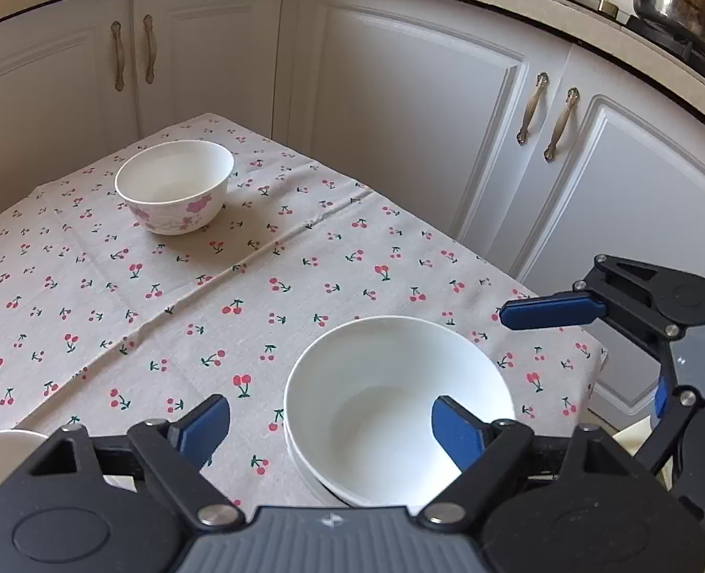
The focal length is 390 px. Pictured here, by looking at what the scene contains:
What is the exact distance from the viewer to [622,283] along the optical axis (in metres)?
0.170

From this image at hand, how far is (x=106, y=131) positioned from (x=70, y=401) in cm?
61.8

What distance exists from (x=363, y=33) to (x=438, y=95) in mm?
211

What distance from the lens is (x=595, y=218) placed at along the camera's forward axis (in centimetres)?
58.6

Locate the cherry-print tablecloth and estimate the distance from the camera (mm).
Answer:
(180, 324), 263 mm

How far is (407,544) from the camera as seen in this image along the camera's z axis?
0.048 meters

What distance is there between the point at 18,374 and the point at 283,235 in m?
0.259

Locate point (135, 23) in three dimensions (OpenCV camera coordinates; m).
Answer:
(-0.383, -0.492, 0.498)

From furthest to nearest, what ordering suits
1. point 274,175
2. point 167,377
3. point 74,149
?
point 74,149, point 274,175, point 167,377

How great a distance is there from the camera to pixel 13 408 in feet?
0.614

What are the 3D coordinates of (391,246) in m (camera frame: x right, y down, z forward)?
(0.036, -0.038, 0.357)

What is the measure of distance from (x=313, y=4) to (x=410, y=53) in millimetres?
268

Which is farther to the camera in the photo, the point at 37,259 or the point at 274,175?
the point at 274,175

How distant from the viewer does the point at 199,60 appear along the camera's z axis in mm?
672

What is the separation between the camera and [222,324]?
271 mm

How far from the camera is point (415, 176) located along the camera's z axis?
81.4 centimetres

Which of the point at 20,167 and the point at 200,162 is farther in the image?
the point at 20,167

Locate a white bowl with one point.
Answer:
(387, 407)

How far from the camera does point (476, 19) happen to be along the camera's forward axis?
0.533 metres
